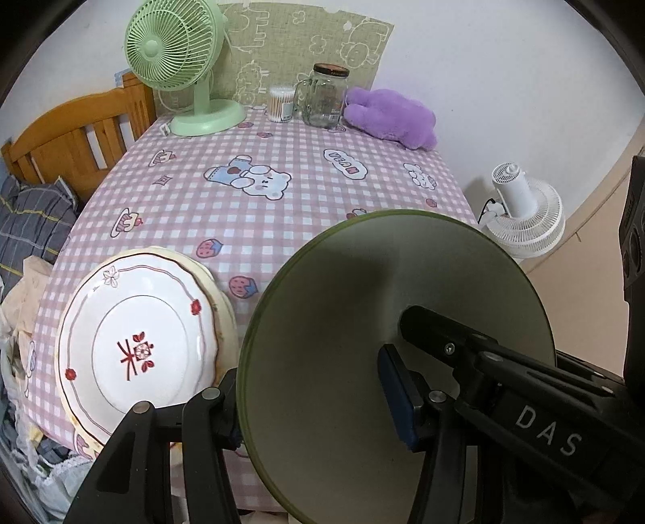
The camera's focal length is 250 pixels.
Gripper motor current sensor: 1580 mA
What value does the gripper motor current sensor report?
1580 mA
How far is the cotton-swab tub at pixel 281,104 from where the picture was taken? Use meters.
0.403 m
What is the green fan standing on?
The covered table
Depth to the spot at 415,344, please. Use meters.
0.114 m
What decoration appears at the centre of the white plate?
The plate has a red floral motif at its centre.
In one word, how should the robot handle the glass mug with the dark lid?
Gently
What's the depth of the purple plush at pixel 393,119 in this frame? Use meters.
0.437 m
